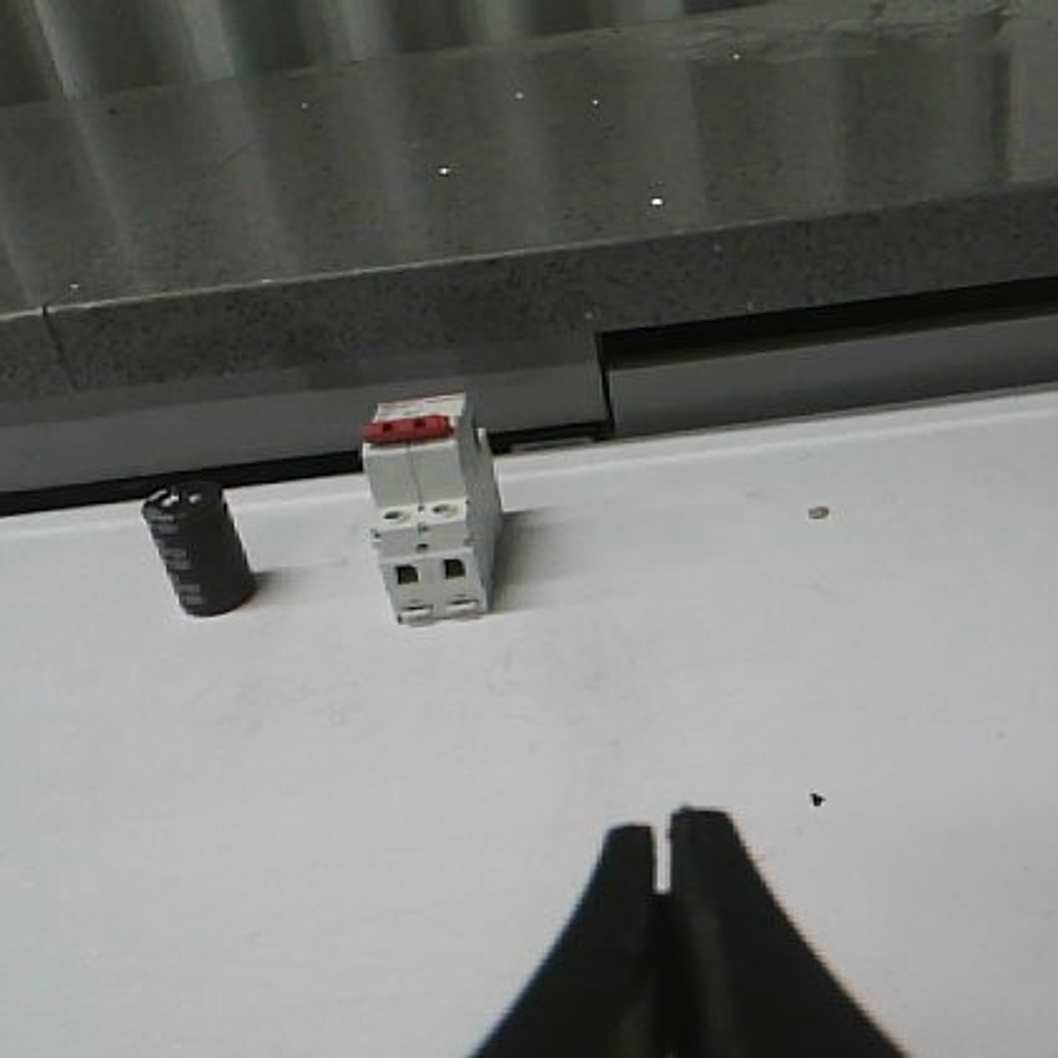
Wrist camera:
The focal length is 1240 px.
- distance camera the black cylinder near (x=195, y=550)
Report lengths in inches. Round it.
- 19 in
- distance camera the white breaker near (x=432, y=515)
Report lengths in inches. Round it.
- 18 in
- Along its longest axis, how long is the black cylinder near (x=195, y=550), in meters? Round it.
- 0.05 m
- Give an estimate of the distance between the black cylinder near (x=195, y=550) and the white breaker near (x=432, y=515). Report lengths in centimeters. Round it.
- 10 cm
